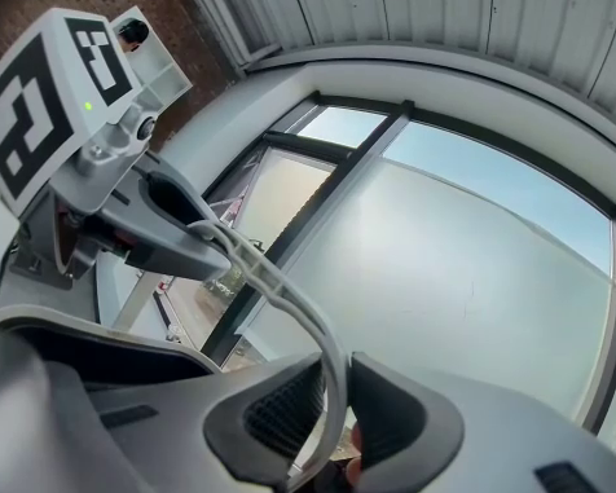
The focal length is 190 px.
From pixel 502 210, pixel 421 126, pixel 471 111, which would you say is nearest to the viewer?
pixel 502 210

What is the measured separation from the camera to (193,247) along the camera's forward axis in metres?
0.129

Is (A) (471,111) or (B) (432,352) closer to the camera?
(B) (432,352)

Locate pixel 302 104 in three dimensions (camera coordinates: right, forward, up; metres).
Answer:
(-0.091, 1.577, 1.280)

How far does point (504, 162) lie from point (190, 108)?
2773mm

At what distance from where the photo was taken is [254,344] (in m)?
0.890

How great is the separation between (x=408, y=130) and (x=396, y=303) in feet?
3.955

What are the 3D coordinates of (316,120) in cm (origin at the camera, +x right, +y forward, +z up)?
(4.5, 164.8, 115.3)

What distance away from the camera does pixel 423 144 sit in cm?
106.1

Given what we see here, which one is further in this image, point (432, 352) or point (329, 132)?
point (329, 132)

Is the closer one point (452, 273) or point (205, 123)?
point (452, 273)

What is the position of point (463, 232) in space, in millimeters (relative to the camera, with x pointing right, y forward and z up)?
(723, 738, 79)

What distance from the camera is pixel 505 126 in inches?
29.26

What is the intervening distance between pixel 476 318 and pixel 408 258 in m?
0.396

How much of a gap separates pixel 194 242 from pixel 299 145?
136.9 centimetres

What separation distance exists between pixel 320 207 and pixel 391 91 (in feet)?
3.703

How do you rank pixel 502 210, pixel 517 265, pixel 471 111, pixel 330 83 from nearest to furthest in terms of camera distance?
pixel 517 265 → pixel 502 210 → pixel 471 111 → pixel 330 83

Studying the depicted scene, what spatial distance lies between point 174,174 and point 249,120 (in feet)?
5.168

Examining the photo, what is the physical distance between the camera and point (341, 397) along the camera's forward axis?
0.284ft

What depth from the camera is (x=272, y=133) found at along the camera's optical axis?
1495 millimetres

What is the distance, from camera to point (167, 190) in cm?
14.9

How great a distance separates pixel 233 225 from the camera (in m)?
1.646

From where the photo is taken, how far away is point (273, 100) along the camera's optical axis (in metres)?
1.416
